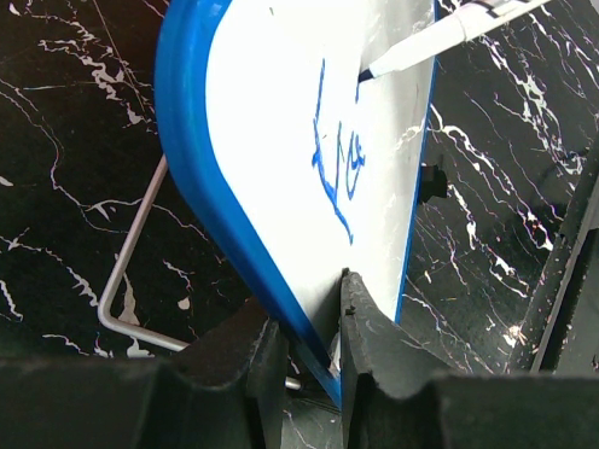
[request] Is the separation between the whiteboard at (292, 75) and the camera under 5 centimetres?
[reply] No.
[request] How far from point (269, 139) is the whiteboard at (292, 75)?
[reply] About 1.8 centimetres.
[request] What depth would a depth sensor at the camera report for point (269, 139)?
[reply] About 9.1 centimetres.
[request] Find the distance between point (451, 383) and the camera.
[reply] About 3.3 centimetres.
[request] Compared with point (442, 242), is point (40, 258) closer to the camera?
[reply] Yes.
